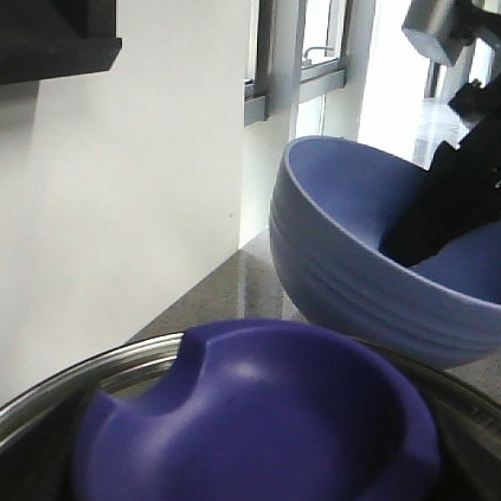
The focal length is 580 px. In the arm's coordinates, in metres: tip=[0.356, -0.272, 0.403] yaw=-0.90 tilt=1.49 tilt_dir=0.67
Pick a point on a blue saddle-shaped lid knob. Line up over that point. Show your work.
Blue saddle-shaped lid knob: at (251, 450)
Going straight down, the gripper lands at: (249, 426)
Error right in the picture ~ 0.000 m
Error up in the picture ~ -0.016 m
Picture right, in the arm's axes = (cos(yaw), sin(yaw)) = (cos(-0.90), sin(-0.90)) = (0.622, -0.783)
Picture up, in the arm's axes = (-sin(yaw), cos(yaw)) = (0.783, 0.622)
Move = error right * picture right + error up * picture up = 0.000 * (0.622, -0.783) + (-0.016) * (0.783, 0.622) = (-0.013, -0.010) m
New position = tip + move = (0.356, -0.272) + (-0.013, -0.010) = (0.343, -0.282) m
Length of the move = sqrt((-0.013)**2 + (-0.010)**2) = 0.016 m
Lined up already (within 0.02 m)? 0.016 < 0.02, so yes
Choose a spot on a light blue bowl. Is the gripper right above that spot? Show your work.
Light blue bowl: at (393, 286)
Going straight down, the gripper lands at: (249, 426)
Error right in the picture ~ 0.062 m
Error up in the picture ~ 0.125 m
Picture right, in the arm's axes = (cos(yaw), sin(yaw)) = (cos(-0.90), sin(-0.90)) = (0.622, -0.783)
Picture up, in the arm's axes = (-sin(yaw), cos(yaw)) = (0.783, 0.622)
Move = error right * picture right + error up * picture up = 0.062 * (0.622, -0.783) + 0.125 * (0.783, 0.622) = (0.136, 0.029) m
New position = tip + move = (0.356, -0.272) + (0.136, 0.029) = (0.492, -0.243) m
Length of the move = sqrt(0.136**2 + 0.029**2) = 0.139 m
Lined up (within 0.02 m)? 0.139 >= 0.02, so no
